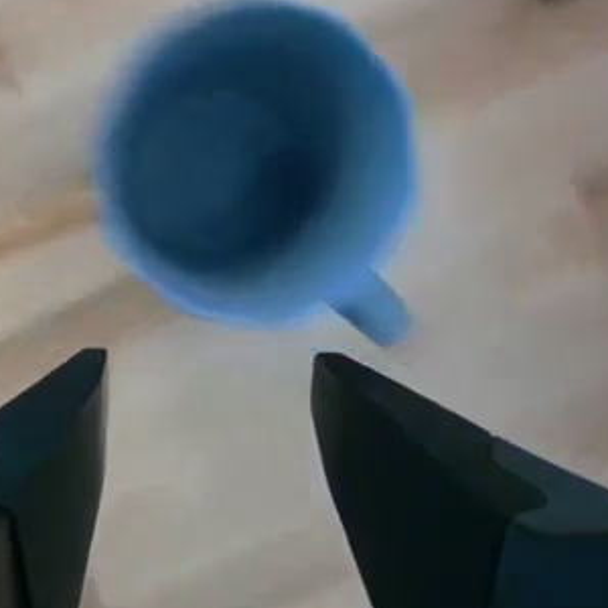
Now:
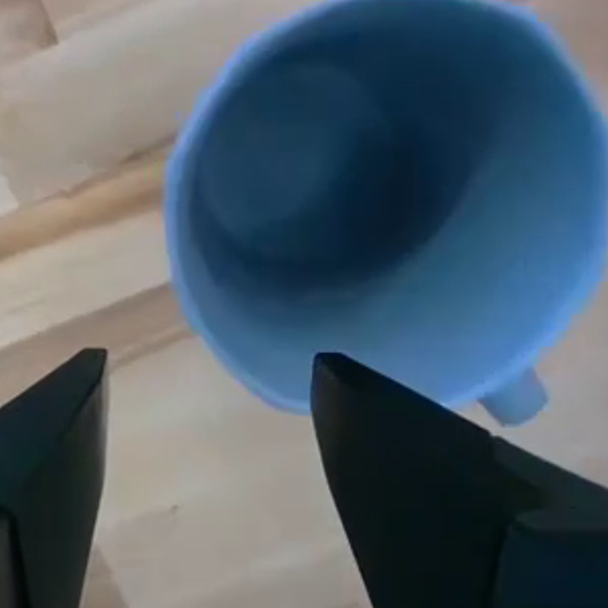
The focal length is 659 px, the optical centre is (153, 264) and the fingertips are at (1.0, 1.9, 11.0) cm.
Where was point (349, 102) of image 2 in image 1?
[247, 116]
